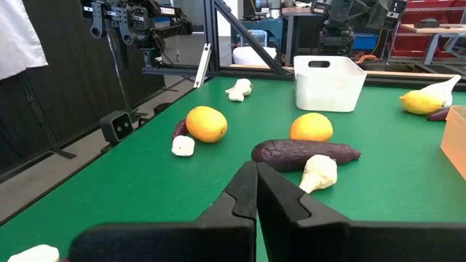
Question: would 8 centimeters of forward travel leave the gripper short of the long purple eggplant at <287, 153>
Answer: yes

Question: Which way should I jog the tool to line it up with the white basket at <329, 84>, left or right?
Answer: Hmm, right.

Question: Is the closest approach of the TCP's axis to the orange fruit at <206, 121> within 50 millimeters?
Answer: no

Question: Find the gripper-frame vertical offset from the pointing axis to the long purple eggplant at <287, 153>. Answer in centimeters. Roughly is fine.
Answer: Move the gripper 8 centimeters down.

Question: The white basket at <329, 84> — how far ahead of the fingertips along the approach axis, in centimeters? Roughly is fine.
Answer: 38 centimeters along the approach axis.

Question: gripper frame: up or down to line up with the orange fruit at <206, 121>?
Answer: Shift down.

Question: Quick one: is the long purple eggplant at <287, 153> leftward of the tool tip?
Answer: no

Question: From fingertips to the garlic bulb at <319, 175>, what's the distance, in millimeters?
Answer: About 200 millimeters.

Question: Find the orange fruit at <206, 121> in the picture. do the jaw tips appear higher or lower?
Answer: The jaw tips are lower in the picture.

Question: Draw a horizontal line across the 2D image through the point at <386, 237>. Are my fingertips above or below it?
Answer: In the 2D image, the fingertips are above the point at <386, 237>.

